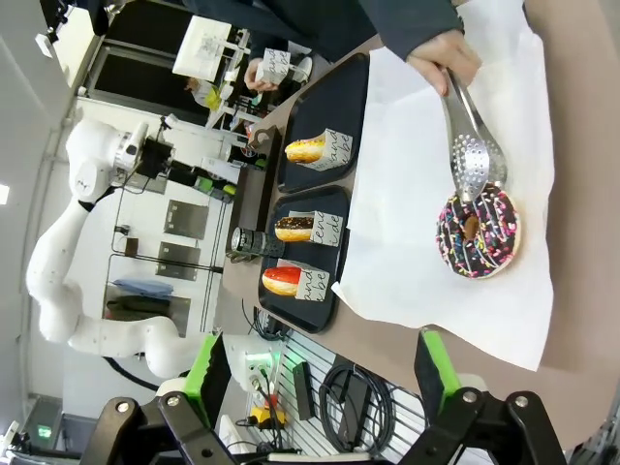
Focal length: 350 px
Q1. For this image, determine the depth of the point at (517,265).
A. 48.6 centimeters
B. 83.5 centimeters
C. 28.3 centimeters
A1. C. 28.3 centimeters

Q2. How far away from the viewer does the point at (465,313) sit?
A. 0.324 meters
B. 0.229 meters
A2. A. 0.324 meters

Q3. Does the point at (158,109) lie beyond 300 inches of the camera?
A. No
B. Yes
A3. A. No

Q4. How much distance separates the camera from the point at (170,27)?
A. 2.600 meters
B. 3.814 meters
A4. B. 3.814 meters

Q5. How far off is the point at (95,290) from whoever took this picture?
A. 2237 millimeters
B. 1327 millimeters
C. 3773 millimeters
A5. C. 3773 millimeters

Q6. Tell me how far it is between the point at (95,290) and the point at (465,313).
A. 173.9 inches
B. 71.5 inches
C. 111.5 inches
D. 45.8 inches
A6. A. 173.9 inches

